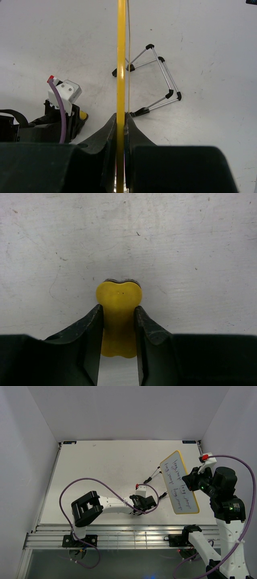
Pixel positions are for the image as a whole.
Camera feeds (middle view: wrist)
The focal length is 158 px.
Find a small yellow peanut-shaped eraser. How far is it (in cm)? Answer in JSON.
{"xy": [119, 295], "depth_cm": 13.1}
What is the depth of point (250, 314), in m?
0.154
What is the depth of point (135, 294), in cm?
13.2
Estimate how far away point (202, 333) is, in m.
0.160
